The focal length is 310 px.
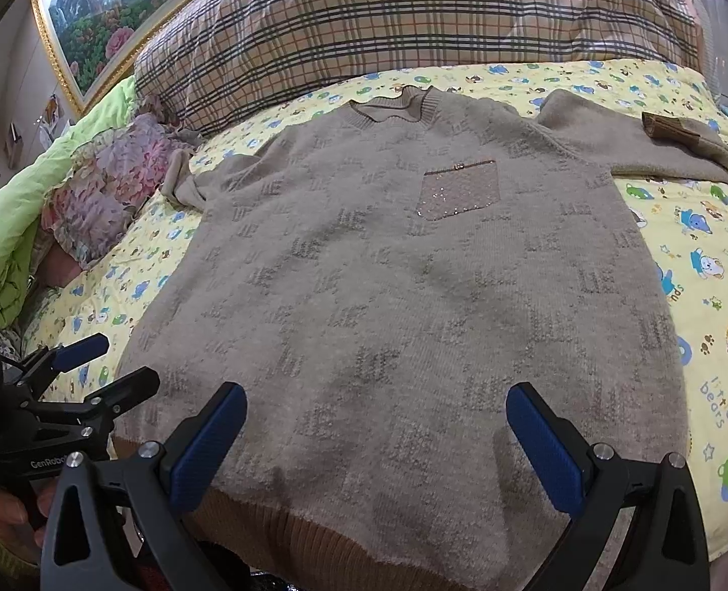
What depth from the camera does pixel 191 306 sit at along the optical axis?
262 millimetres

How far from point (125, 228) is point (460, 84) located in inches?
28.97

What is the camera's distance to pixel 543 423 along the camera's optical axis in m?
0.08

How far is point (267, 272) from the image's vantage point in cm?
25.9

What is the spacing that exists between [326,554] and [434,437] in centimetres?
9.0

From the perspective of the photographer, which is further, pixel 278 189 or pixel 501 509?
pixel 278 189

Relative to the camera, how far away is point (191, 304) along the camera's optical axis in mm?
265

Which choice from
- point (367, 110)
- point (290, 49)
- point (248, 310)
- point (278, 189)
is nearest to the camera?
point (248, 310)

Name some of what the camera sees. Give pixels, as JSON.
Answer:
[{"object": "gold-framed flower painting", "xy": [92, 28]}]

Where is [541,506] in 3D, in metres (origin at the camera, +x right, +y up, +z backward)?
(0.073, -0.088, -0.092)

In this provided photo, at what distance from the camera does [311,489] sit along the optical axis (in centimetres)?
14.2

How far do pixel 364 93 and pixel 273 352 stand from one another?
1.534 feet

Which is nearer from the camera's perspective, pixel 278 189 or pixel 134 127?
pixel 278 189

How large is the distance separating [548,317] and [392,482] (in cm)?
11.4

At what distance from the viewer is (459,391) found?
0.14 m

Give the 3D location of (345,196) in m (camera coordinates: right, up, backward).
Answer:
(-0.019, 0.102, -0.309)

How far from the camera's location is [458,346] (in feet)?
0.53

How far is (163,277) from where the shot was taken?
35.2 cm
